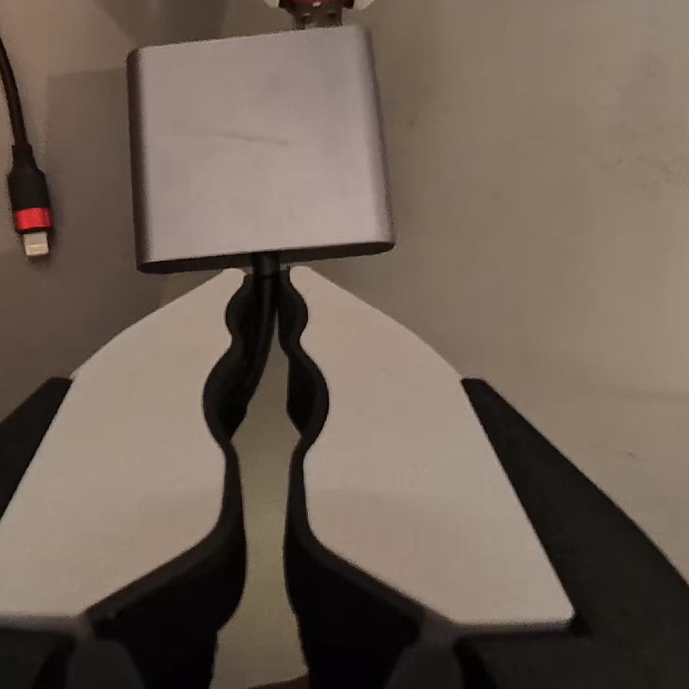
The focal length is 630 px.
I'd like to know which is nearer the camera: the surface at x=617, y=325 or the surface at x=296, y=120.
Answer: The surface at x=296, y=120
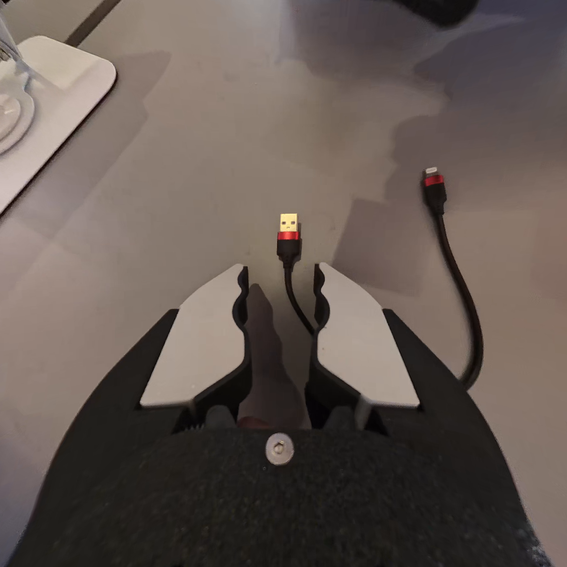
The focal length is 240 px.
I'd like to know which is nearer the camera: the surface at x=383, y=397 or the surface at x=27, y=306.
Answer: The surface at x=383, y=397
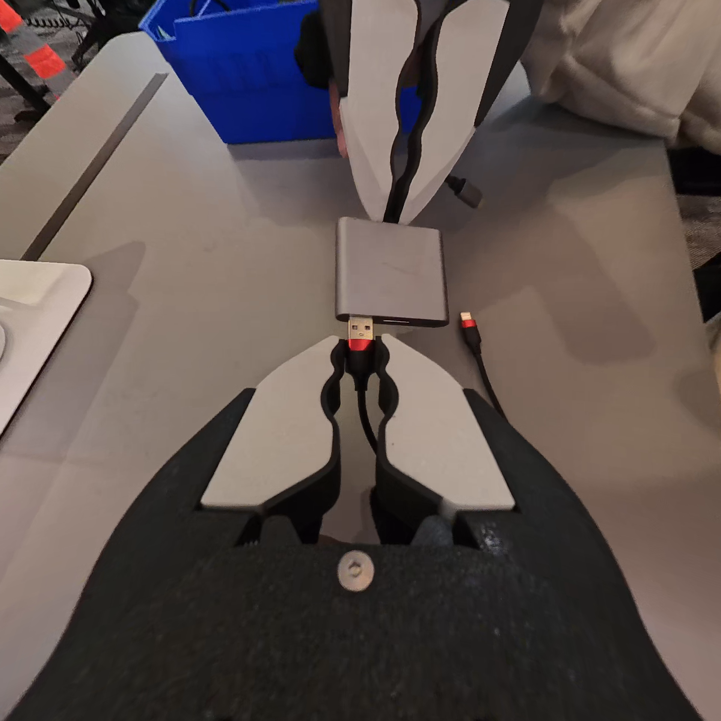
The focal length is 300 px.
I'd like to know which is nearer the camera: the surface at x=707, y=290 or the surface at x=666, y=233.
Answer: The surface at x=666, y=233
